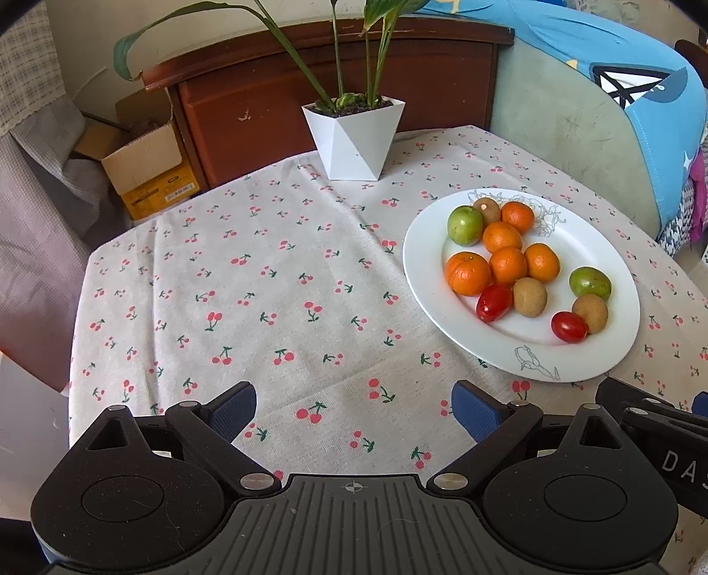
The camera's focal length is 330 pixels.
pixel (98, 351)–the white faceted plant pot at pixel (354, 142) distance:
30.4 cm
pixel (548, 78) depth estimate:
31.8 cm
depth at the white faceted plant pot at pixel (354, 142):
29.7 cm
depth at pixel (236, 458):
6.6 cm
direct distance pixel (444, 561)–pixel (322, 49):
40.0 cm
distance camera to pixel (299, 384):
19.5 cm
